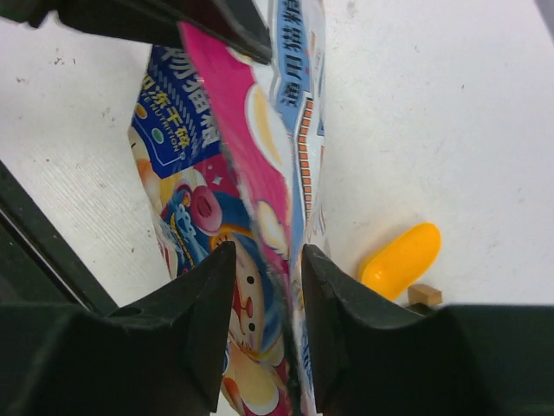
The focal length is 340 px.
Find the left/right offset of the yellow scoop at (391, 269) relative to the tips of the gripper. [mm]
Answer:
right 145 mm
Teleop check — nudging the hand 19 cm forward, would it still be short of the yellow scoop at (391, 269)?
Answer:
nope
